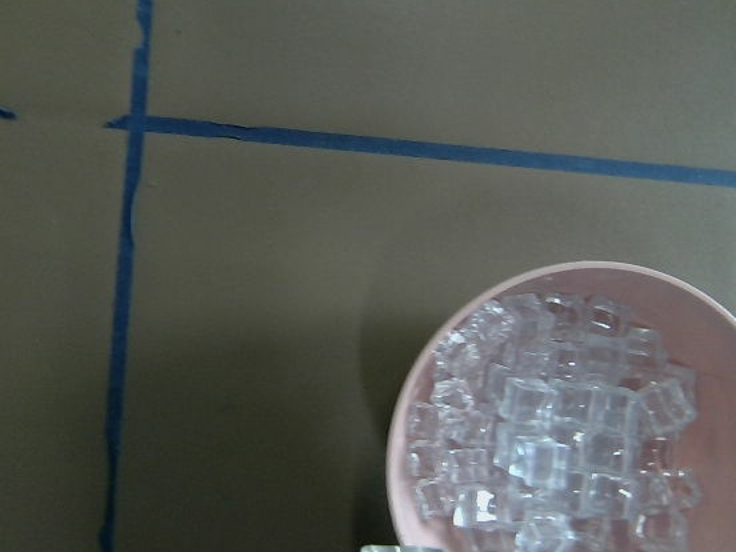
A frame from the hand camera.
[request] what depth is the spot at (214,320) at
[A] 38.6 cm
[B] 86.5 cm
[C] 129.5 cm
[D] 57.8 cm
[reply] A
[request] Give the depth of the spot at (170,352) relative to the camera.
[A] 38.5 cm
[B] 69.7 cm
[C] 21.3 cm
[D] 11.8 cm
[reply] A
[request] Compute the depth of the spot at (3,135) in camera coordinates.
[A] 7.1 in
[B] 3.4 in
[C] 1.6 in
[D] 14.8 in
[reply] D
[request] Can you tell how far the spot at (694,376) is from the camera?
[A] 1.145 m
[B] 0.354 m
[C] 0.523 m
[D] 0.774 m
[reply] B
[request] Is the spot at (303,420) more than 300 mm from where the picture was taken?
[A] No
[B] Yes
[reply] B
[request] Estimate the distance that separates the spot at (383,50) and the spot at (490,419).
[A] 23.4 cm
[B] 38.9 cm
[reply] A
